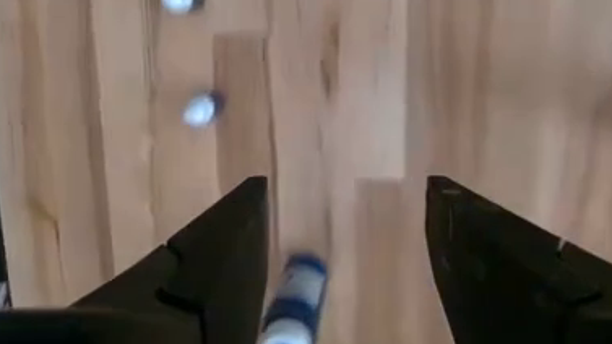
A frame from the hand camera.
Operator: Compute the x-y correction (end-effector frame, no approach) needed to point the gripper at the small white-capped bottle at pixel [296, 309]. No need to be exact.
Robot: Left: 0 inches; down: 7 inches.
Operator: Please estimate how far the small white-capped bottle at pixel [296, 309] lies ahead of the gripper tips along its pointing axis. No need to be exact.
Robot: 6 inches.
